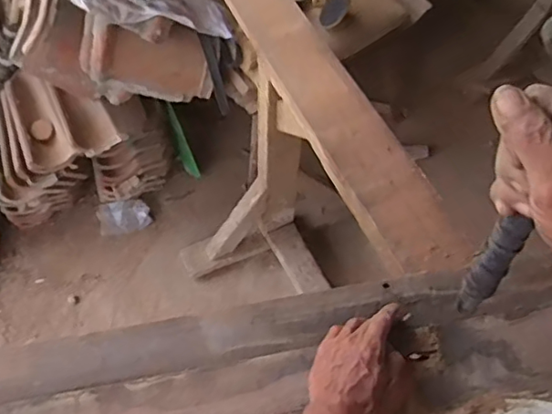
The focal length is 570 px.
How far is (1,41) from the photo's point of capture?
5.232ft

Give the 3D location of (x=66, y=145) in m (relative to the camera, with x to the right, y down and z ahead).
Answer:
(-0.554, -0.161, 1.481)

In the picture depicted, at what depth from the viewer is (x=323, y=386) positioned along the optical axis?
0.633 meters

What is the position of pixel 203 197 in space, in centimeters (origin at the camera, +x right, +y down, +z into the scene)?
(-23.2, -2.9, 179.5)

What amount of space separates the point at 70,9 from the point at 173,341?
920 mm

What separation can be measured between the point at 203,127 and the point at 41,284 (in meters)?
0.673

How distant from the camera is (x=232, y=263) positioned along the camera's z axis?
163.1cm

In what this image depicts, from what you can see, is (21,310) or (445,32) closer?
(21,310)

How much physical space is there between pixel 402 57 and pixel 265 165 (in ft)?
2.973

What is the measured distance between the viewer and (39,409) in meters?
0.643

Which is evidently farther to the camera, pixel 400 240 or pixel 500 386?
pixel 400 240

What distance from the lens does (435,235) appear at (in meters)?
0.835

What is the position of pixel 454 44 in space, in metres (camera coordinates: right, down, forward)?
(0.584, -0.532, 1.926)

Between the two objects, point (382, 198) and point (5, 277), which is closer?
point (382, 198)

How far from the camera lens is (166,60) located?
4.377ft

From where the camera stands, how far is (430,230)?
84.0 centimetres

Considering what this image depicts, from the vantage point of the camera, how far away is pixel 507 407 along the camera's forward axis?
2.186 feet

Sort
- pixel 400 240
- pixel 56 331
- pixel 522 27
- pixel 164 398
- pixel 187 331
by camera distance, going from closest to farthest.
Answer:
pixel 164 398
pixel 187 331
pixel 400 240
pixel 56 331
pixel 522 27

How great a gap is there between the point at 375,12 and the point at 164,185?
76.6 centimetres

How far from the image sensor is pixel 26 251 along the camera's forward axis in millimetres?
1697

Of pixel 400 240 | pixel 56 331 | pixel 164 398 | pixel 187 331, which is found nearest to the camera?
pixel 164 398

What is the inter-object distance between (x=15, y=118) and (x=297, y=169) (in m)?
0.759

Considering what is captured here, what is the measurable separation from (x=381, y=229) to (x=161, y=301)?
2.945 ft
